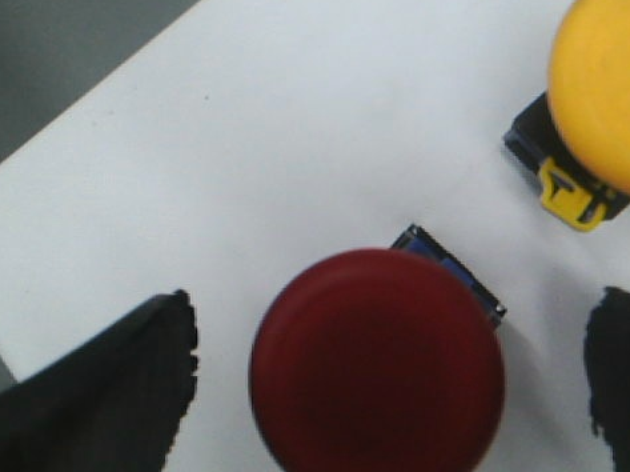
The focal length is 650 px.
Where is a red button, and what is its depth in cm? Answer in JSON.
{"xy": [380, 379], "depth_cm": 9.4}
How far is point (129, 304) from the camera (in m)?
0.18
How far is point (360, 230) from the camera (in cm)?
17.3
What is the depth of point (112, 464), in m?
0.09
